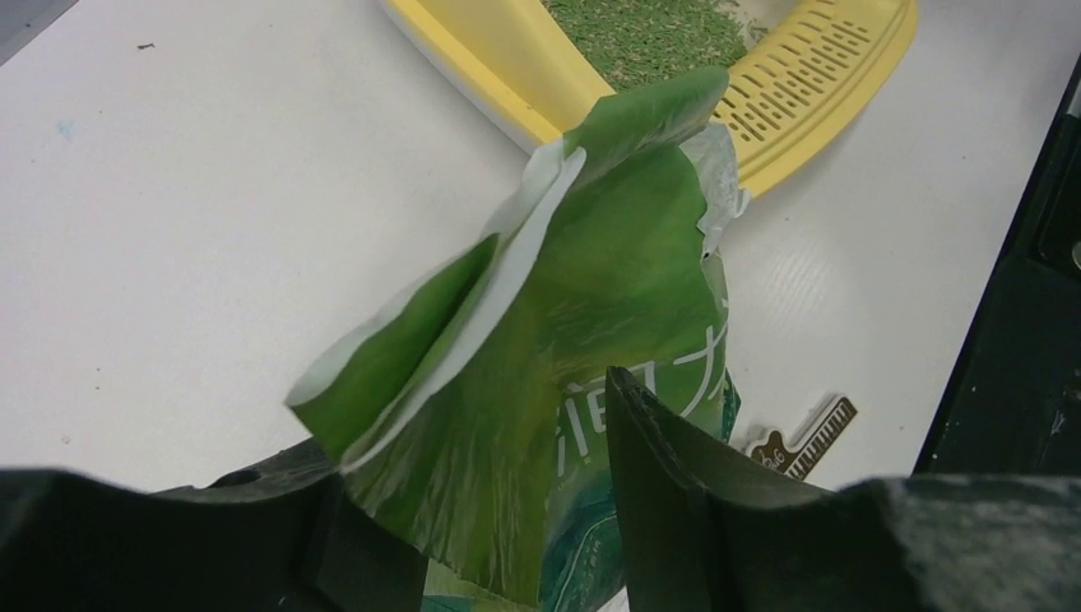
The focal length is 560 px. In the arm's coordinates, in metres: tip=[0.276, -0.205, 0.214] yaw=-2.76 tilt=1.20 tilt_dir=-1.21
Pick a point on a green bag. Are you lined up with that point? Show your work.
Green bag: at (550, 300)
Going straight down, the gripper lands at: (530, 373)
Gap right in the picture ≈ 0.004 m
Gap up in the picture ≈ 0.016 m
Picture right, in the arm's axes = (cos(yaw), sin(yaw)) = (cos(-2.76), sin(-2.76)) = (-0.928, -0.372)
Picture up, in the arm's axes = (-sin(yaw), cos(yaw)) = (0.372, -0.928)
Move = gap right × picture right + gap up × picture up = 0.004 × (-0.928, -0.372) + 0.016 × (0.372, -0.928) = (0.002, -0.016) m
Target = tip + move = (0.276, -0.205) + (0.002, -0.016) = (0.278, -0.221) m
Length of the move = √(0.002² + (-0.016)²) = 0.016 m
Lined up (within 0.02 m)? 0.016 < 0.02, so yes
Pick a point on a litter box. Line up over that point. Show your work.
Litter box: at (808, 77)
Going straight down, the gripper lands at: (530, 373)
Gap right in the picture ≈ 0.164 m
Gap up in the picture ≈ 0.208 m
Picture right, in the arm's axes = (cos(yaw), sin(yaw)) = (cos(-2.76), sin(-2.76)) = (-0.928, -0.372)
Picture up, in the arm's axes = (-sin(yaw), cos(yaw)) = (0.372, -0.928)
Move = gap right × picture right + gap up × picture up = 0.164 × (-0.928, -0.372) + 0.208 × (0.372, -0.928) = (-0.075, -0.254) m
Target = tip + move = (0.276, -0.205) + (-0.075, -0.254) = (0.201, -0.459) m
Length of the move = √((-0.075)² + (-0.254)²) = 0.265 m
Already lined up (within 0.02 m)? 0.265 ≥ 0.02, so no
